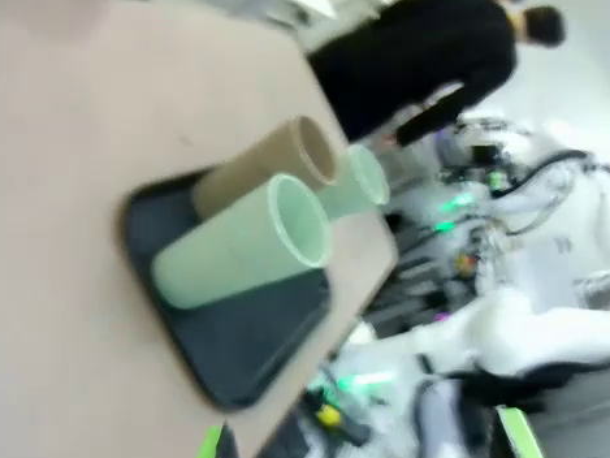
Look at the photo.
- Give me the direct distance from the spot at pixel <301, 404> to the cups located at <241, 243>. Answer in meters. Format: JSON
- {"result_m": 0.512}
- Give me the direct distance from the spot at pixel <604, 57> to the spot at pixel <87, 332>. Answer in meters. Format: JSON
- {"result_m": 4.897}
- Give me the direct distance from the spot at pixel <531, 282> to the spot at pixel <479, 345>. Answer in meters. Format: JSON
- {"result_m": 1.665}
- Give me the direct distance from the spot at pixel <8, 246> to the spot at pixel <159, 106>. Answer in meters. Format: JSON
- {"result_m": 0.293}
- Of the spot at pixel <8, 246> and the spot at pixel <159, 106>, which is a longer way from the camera? Format: JSON
- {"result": "spot at pixel <159, 106>"}
- is the cups located at <241, 243> closer than 0.9m to the camera
Format: JSON
- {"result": true}
